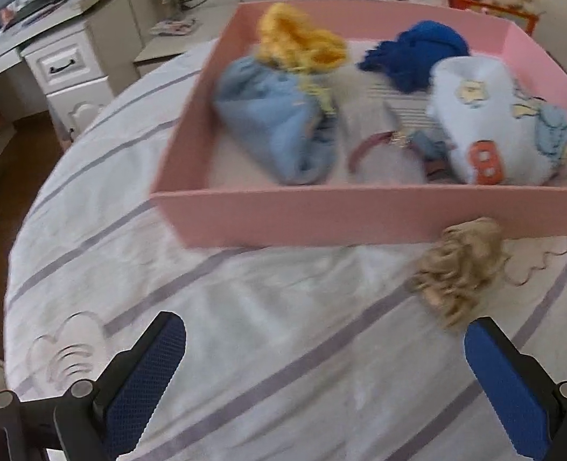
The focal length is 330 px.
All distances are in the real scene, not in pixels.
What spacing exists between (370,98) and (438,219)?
141mm

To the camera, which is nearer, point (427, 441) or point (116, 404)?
point (116, 404)

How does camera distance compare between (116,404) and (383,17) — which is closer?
(116,404)

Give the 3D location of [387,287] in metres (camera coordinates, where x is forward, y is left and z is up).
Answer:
(0.181, -0.057, -0.032)

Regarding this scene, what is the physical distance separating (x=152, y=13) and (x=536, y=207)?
57.29 inches

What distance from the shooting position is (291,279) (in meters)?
0.191

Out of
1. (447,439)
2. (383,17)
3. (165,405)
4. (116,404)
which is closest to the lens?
(116,404)

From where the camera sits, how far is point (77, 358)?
0.178 meters

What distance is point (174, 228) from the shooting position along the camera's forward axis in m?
0.193

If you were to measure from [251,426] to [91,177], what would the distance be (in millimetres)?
235

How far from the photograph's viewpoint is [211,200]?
0.169 metres

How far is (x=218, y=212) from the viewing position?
0.177 metres

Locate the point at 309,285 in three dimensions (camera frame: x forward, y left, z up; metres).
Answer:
(0.188, -0.014, -0.030)

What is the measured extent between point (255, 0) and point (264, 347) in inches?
56.98

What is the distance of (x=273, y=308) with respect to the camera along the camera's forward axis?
0.183 meters

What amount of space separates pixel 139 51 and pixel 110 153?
1.103m

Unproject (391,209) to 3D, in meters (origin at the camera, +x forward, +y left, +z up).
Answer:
(0.165, -0.054, 0.011)

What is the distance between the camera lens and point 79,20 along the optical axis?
2.476 ft

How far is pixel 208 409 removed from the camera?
15.8cm

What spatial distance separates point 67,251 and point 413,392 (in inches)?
9.83

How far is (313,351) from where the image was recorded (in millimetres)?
168

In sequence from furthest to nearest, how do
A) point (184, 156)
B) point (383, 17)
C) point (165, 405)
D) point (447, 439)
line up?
point (383, 17)
point (184, 156)
point (165, 405)
point (447, 439)
